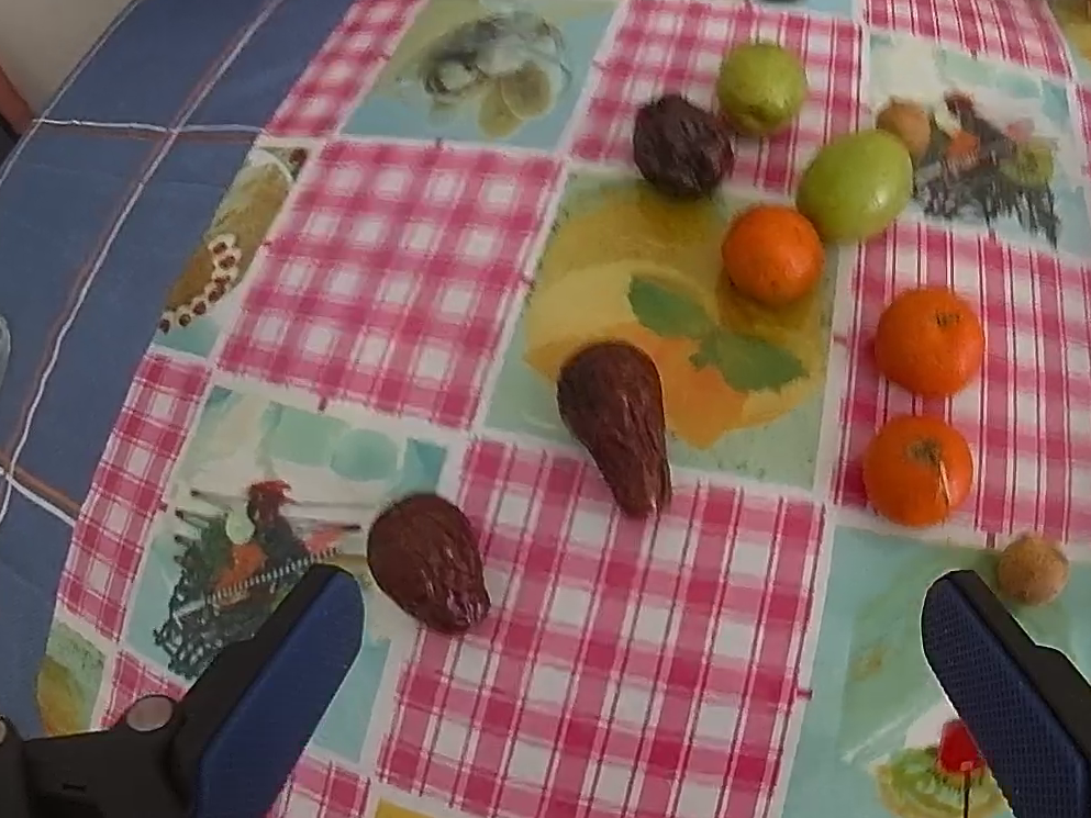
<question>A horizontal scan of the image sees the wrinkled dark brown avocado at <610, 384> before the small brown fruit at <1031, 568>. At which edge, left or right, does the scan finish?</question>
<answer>right</answer>
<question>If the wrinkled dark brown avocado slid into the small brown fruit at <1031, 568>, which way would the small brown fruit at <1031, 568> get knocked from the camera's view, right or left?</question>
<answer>right</answer>
